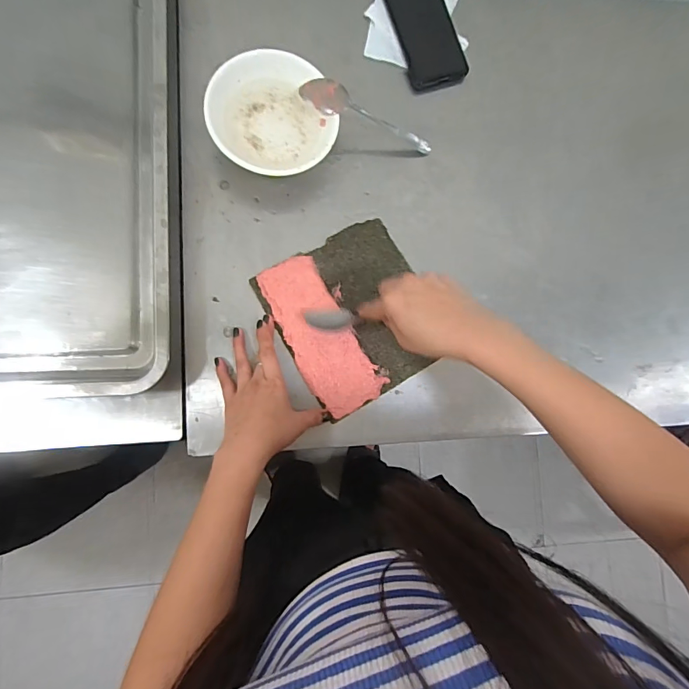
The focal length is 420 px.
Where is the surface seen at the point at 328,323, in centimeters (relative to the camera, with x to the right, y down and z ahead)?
(-1.7, -2.2, 44.9)

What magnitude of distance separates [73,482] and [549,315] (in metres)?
1.057

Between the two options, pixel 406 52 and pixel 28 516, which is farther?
pixel 28 516

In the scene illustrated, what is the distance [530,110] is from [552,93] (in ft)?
0.133

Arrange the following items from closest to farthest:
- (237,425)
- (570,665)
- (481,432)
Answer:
1. (570,665)
2. (237,425)
3. (481,432)

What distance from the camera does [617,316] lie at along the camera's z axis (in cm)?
55.7

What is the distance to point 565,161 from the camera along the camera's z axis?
1.893 feet

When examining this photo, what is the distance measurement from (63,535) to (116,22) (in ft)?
3.557

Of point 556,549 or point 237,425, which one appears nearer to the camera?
point 237,425

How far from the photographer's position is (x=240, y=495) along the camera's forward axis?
1.145 ft

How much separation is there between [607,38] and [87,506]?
1.356m

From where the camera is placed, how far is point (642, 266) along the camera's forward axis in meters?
0.572

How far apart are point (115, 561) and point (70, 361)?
0.906 m

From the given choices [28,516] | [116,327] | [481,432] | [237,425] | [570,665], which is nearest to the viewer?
[570,665]

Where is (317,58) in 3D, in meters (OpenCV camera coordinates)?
(-0.033, -0.355, 0.539)

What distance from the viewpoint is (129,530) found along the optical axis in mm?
1120

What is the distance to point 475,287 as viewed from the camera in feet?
1.781

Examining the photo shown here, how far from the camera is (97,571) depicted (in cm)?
106.3

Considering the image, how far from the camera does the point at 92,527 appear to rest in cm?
105.6

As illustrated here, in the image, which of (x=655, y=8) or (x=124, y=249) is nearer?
(x=124, y=249)

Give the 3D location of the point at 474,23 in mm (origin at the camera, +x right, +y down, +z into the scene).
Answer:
(171, -420, 571)

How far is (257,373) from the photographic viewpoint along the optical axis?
0.456m

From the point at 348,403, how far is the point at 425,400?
0.099m
